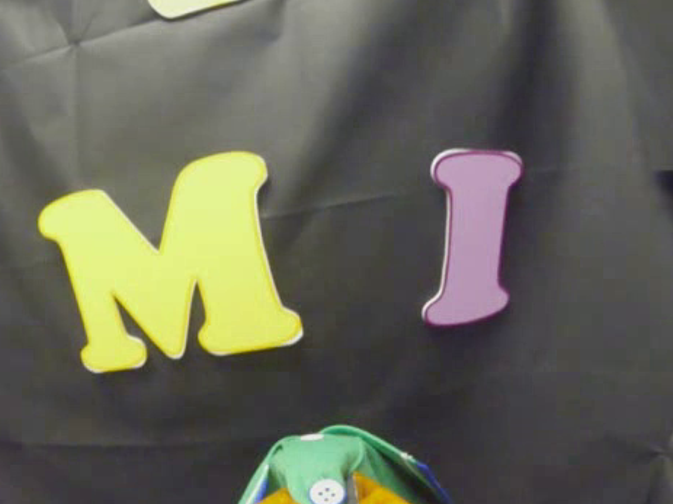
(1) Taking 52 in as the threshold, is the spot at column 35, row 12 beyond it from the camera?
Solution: No
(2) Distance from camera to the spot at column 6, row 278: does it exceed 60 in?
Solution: No
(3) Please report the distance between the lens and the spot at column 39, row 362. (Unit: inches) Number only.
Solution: 25.3
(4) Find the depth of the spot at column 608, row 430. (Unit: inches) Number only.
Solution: 23.6
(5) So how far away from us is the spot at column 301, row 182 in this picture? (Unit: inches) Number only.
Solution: 24.1
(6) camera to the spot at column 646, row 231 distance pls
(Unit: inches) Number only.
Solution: 22.5
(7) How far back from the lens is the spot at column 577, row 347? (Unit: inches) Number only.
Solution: 24.1
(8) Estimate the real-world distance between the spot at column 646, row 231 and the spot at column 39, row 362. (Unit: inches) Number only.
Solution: 38.3
